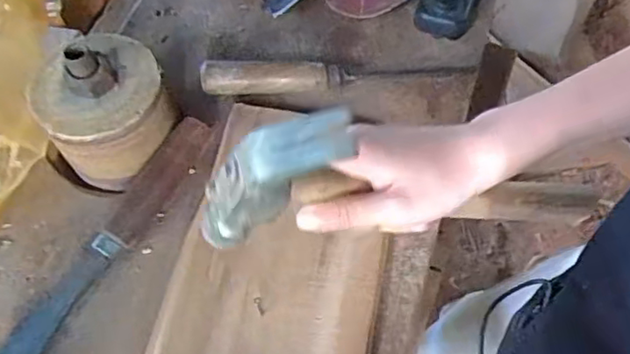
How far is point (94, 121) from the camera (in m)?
0.443
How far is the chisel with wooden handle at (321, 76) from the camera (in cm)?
55.4
